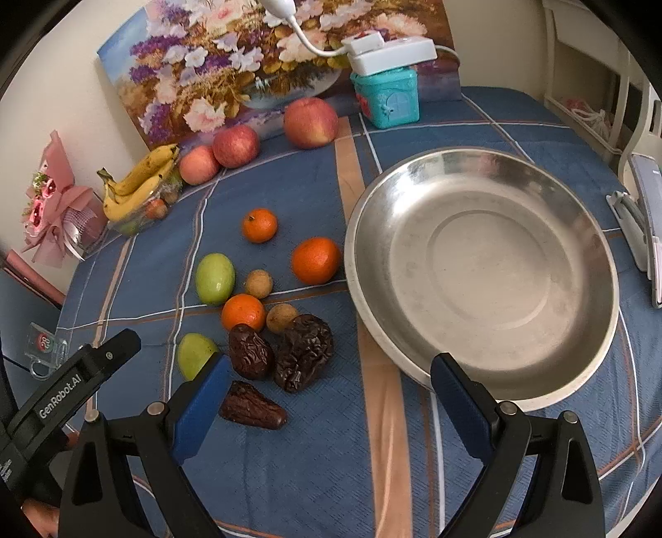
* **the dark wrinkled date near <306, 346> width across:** 3.3 centimeters
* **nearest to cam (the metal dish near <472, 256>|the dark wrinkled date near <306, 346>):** The dark wrinkled date
